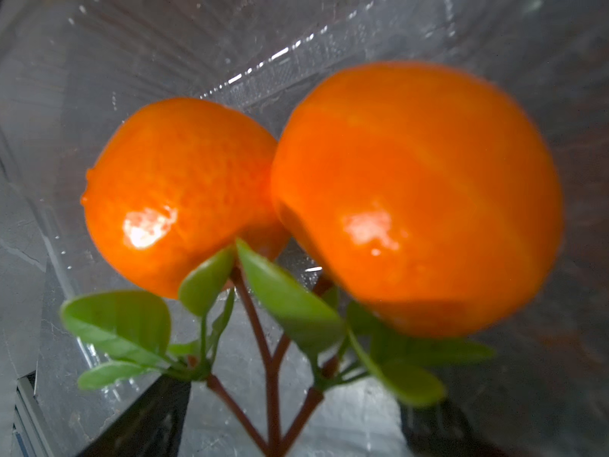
in-plane offset from the gripper's centerline to the orange located at (416,186) ... right 26 millimetres; up 71 millimetres
gap fingertips the stem located at (315,395) ... 13 millimetres
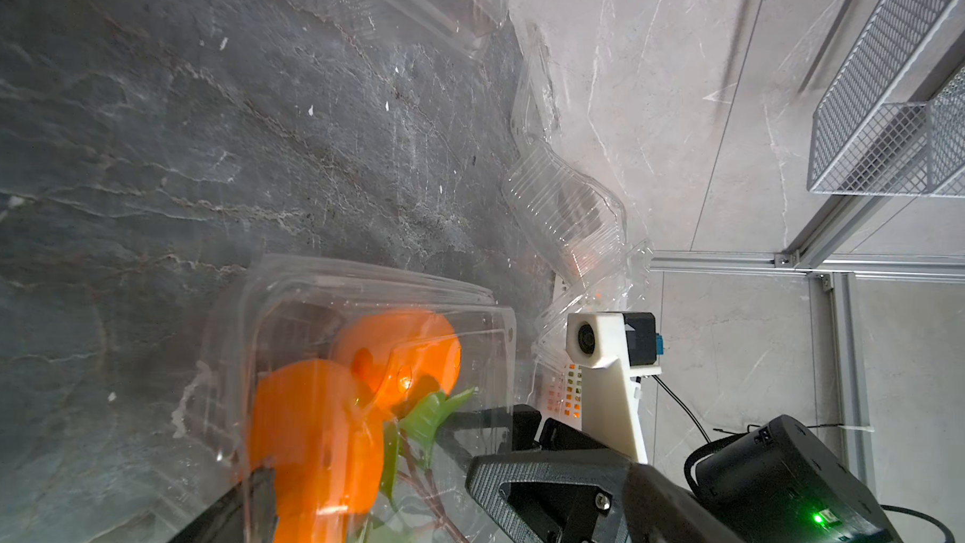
in-plane offset from the gripper's centerline to the orange located at (315,433) ... left 43 millimetres; up 1 millimetre
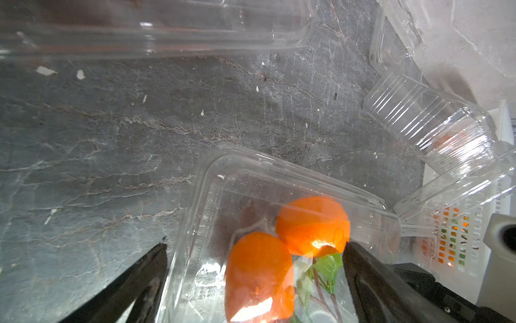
in-plane offset from the gripper's centerline to the orange located at (258,296) ... right 1 millimetre; down 44 millimetres
